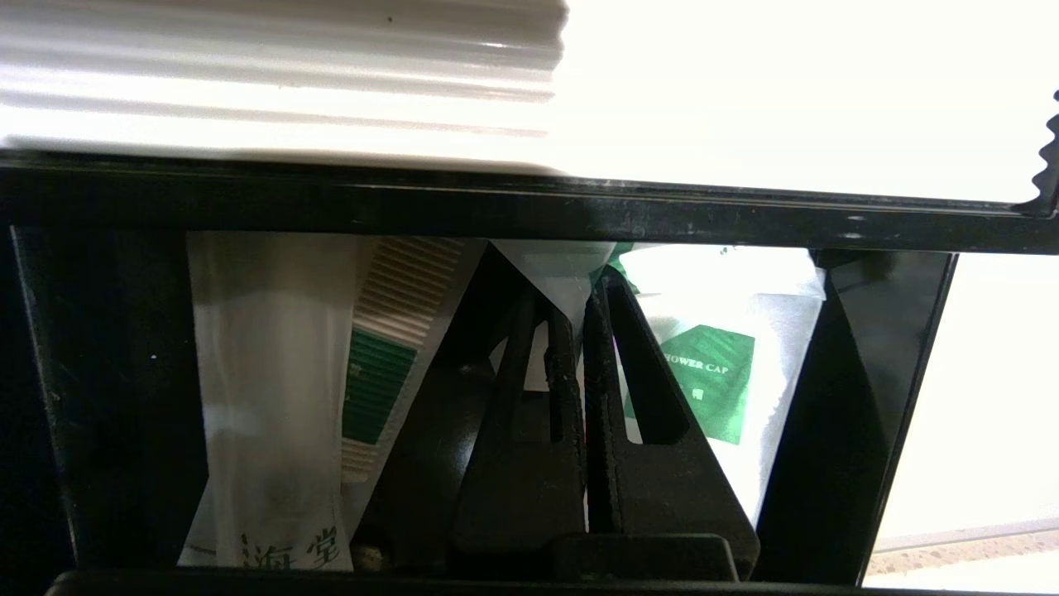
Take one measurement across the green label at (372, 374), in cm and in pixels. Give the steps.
Physical size ≈ 2.6 cm
Opposite edges: (350, 438), (385, 340)
Size in the image = sqrt((385 - 350)^2 + (438 - 340)^2) = 104 px
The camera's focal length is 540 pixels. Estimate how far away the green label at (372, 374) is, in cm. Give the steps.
Depth = focal length * physical size / size in the image = 540 * 2.6 / 104 = 13.5 cm
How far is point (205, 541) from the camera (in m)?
0.135
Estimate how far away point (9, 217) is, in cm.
6.7
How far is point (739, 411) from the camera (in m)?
0.174
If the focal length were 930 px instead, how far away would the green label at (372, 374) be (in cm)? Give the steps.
Depth = focal length * physical size / size in the image = 930 * 2.6 / 104 = 23.2 cm
